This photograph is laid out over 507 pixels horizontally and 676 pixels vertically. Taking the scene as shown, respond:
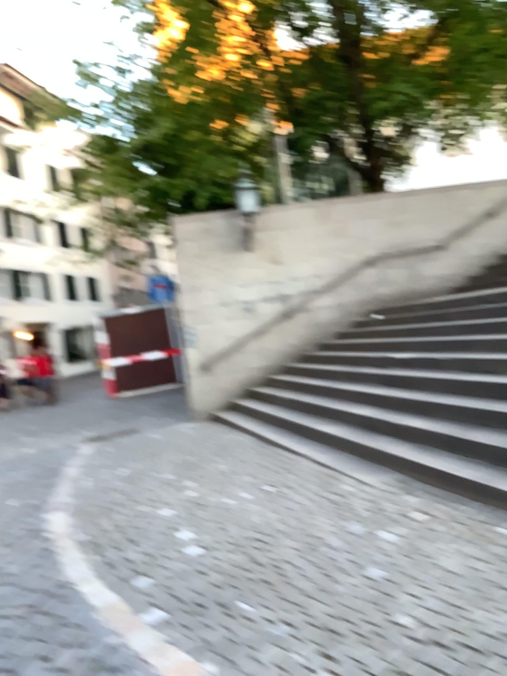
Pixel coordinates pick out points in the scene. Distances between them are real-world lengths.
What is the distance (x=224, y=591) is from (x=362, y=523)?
106 cm

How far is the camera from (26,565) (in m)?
3.84

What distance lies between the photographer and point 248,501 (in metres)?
4.32

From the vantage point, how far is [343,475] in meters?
4.58

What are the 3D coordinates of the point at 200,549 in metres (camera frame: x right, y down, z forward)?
(-0.33, 1.41, 3.66)

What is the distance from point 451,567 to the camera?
2895mm

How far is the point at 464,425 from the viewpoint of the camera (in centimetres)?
462

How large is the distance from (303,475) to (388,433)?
33.6 inches

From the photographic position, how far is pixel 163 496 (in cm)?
478

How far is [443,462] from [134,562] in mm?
2289

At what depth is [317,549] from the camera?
11.0 feet

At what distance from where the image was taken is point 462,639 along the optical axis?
2.26 meters

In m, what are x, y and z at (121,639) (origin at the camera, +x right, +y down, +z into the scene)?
(-0.64, 1.50, 2.77)

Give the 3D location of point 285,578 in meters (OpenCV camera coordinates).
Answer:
(0.18, 1.34, 3.07)

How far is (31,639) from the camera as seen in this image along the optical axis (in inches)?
114
